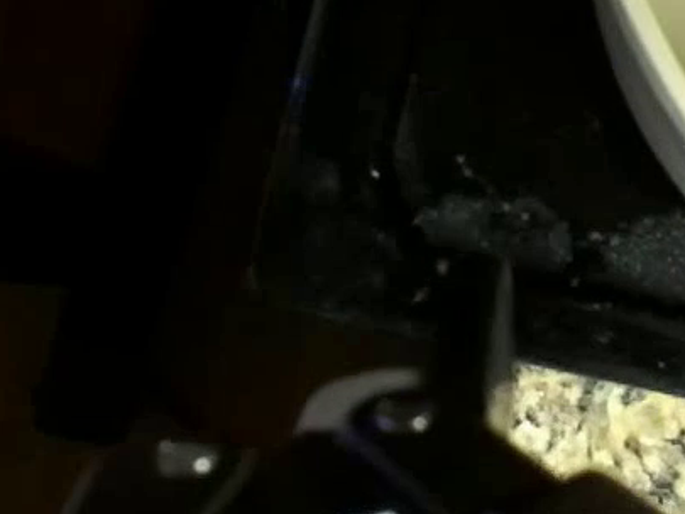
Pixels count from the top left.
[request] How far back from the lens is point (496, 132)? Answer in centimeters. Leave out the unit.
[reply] 30.7
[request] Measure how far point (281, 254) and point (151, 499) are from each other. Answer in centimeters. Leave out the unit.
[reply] 19.5
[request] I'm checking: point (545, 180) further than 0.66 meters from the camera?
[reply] no
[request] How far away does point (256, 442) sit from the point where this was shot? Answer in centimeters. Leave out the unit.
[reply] 116.0
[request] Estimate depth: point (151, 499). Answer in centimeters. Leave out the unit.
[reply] 10.9
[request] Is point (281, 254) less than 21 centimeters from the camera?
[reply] no
